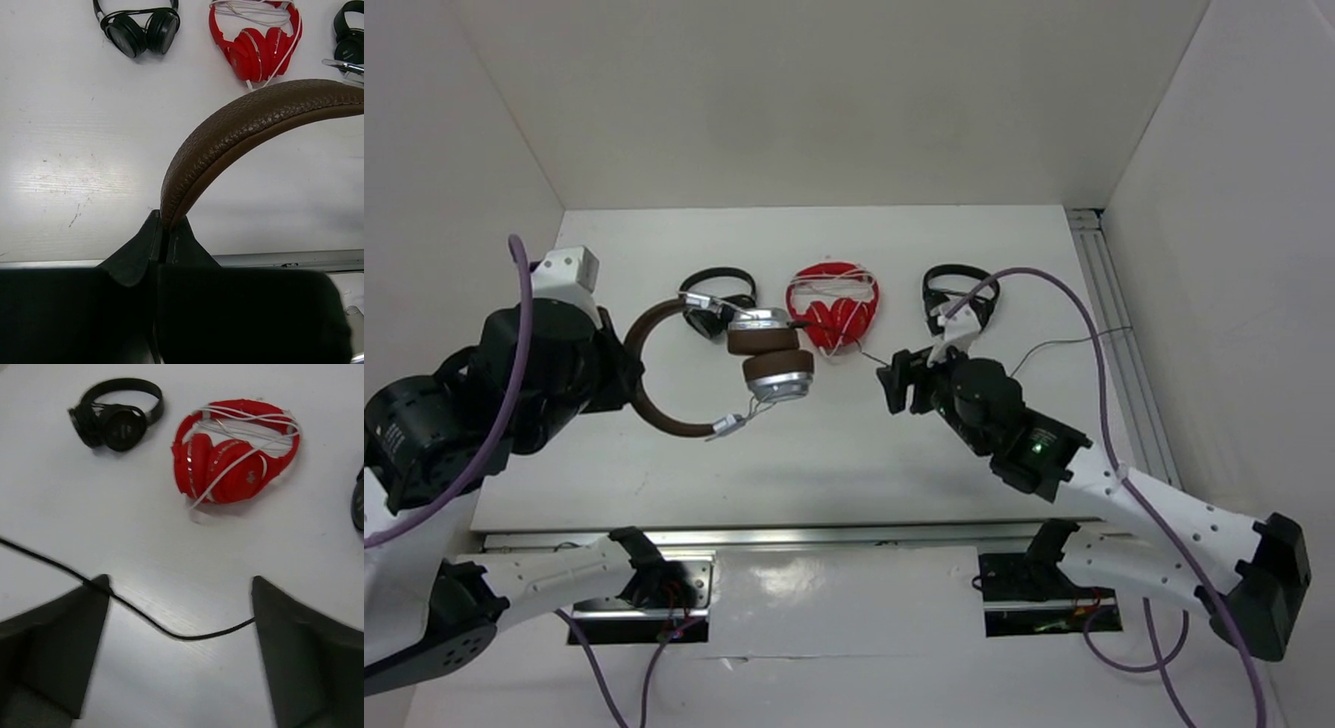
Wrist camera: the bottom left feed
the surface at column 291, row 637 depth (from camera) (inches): 3.5
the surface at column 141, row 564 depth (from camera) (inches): 15.9
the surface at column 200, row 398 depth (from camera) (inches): 20.4
